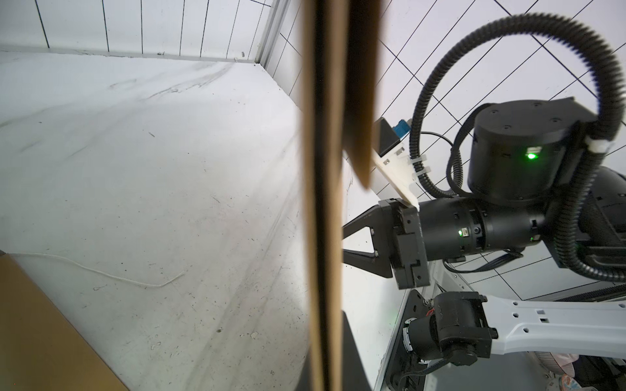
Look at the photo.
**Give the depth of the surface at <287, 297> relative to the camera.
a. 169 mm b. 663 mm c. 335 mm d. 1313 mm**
c.

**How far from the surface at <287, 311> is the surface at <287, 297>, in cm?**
1.9 cm

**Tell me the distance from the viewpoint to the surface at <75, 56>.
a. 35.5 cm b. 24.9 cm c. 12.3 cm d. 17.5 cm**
a.

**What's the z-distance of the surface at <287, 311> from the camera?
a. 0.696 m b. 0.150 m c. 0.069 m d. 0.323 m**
d.

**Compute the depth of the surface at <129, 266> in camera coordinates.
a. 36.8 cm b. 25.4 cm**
b.

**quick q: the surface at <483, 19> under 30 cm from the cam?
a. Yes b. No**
b.

